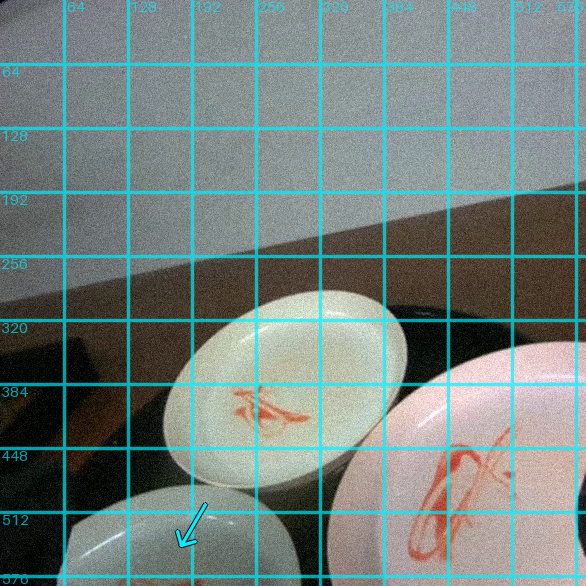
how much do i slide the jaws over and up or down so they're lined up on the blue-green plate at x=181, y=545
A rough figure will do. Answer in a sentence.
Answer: 84 mm left and 194 mm down should do it.
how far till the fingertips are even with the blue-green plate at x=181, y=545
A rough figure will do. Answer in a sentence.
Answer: That'd be 147 mm.
